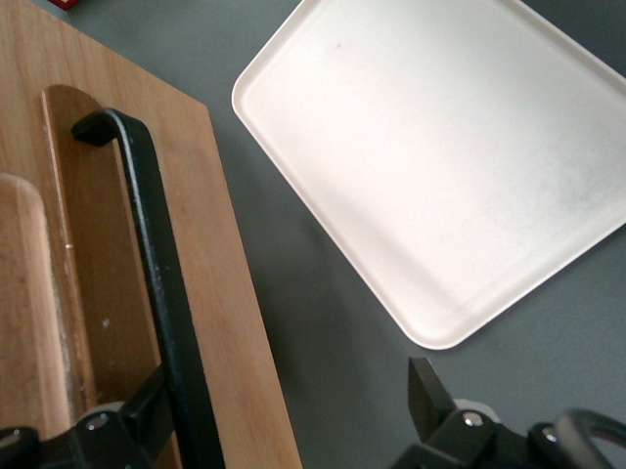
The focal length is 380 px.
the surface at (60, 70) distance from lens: 17.8 cm
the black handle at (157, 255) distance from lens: 13.4 cm
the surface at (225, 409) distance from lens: 18.0 cm
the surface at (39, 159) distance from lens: 15.2 cm
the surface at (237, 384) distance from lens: 19.5 cm
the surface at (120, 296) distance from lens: 15.7 cm
